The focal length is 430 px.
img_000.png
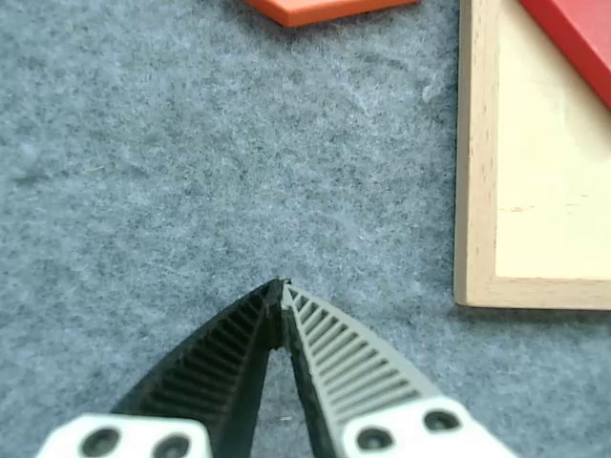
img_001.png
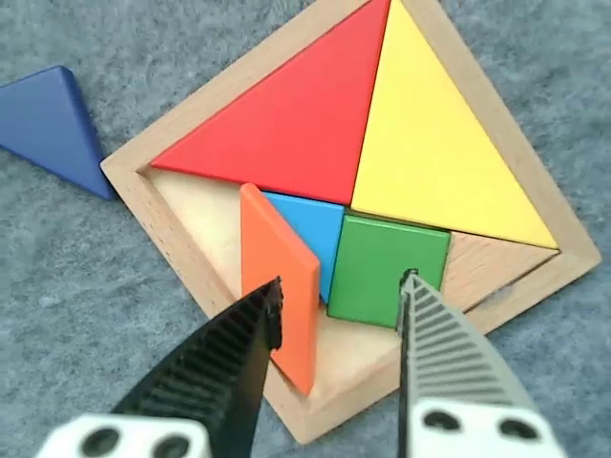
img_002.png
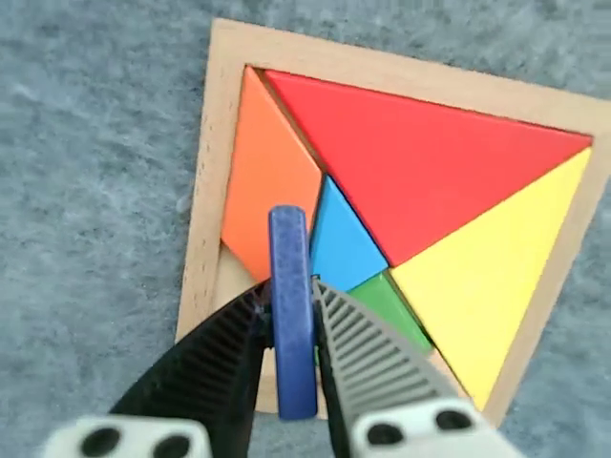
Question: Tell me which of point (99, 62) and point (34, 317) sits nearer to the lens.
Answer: point (99, 62)

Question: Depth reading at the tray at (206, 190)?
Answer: 121 mm

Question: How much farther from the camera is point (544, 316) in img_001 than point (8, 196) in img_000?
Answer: 26 mm

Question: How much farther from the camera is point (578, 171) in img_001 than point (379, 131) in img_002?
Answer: 27 mm

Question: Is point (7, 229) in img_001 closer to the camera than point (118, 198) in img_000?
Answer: no

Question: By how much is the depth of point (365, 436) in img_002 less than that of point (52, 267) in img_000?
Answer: 51 mm

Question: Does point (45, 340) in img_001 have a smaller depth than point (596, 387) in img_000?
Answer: no

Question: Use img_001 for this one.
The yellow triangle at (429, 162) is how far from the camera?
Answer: 137 mm

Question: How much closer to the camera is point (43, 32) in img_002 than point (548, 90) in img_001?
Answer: 29 mm

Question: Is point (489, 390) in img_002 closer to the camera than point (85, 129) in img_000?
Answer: no

